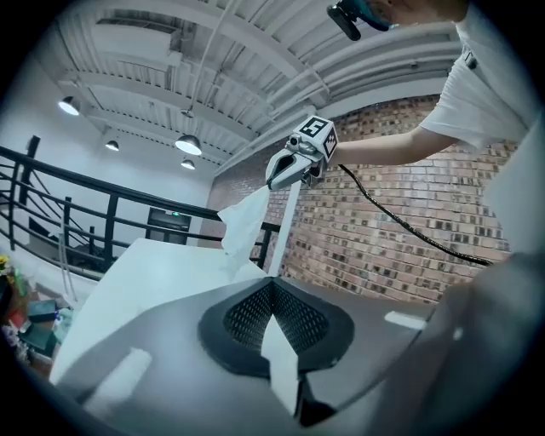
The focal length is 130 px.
Query: What is the direct line distance between the point at 249,114 and the point at 303,222? [feet] Digits only.
Result: 8.2
Query: If I'm looking through this camera, how far away is the point at 273,106? [feet] Digits only.
Result: 5.6
Query: How far is the point at 249,114 from me, looking through this camera? [feet] Digits only.
Result: 7.4
Query: How far back from the lens is the point at 302,256? [feet] Digits only.
Result: 4.0
Query: depth check: the point at 246,134 vs the point at 303,222, which is farther
Result: point at 246,134
Query: camera to the point at 326,181 distance pls
[feet] Digits only.
Result: 3.9
